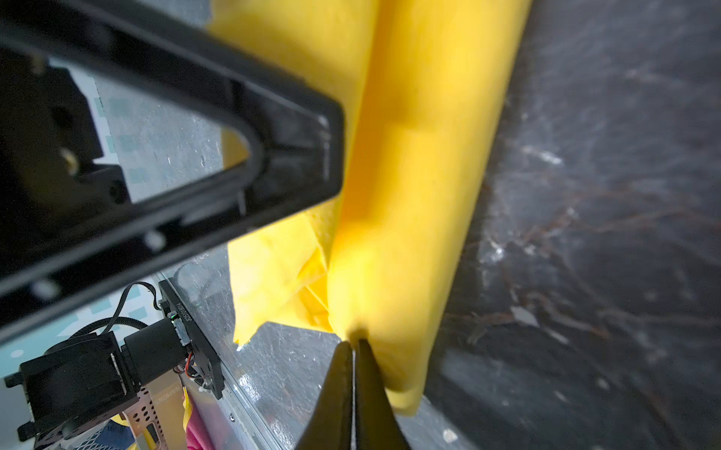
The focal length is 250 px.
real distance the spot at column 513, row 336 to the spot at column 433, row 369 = 31 mm
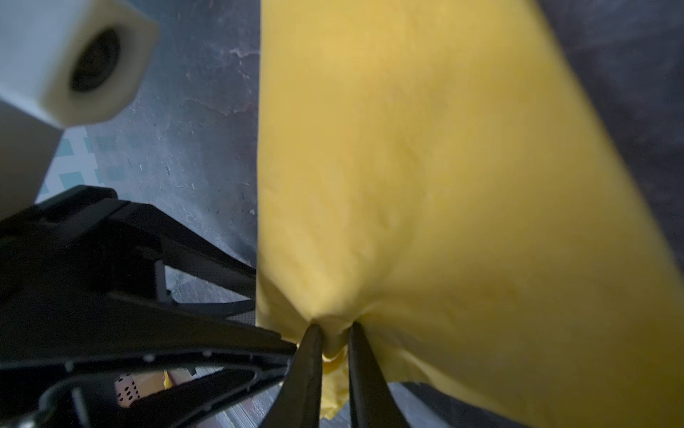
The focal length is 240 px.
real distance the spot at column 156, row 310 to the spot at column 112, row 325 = 10 mm
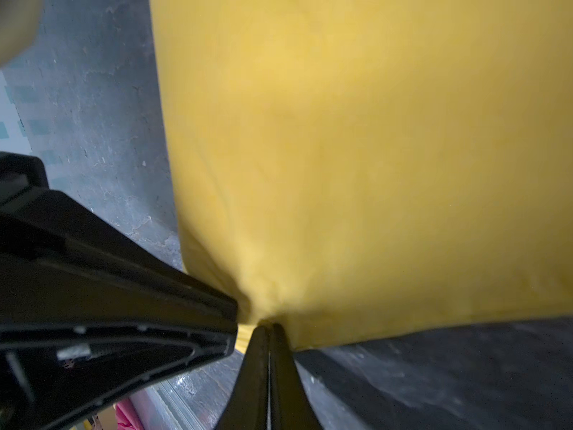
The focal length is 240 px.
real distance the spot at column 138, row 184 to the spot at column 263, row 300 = 108 mm
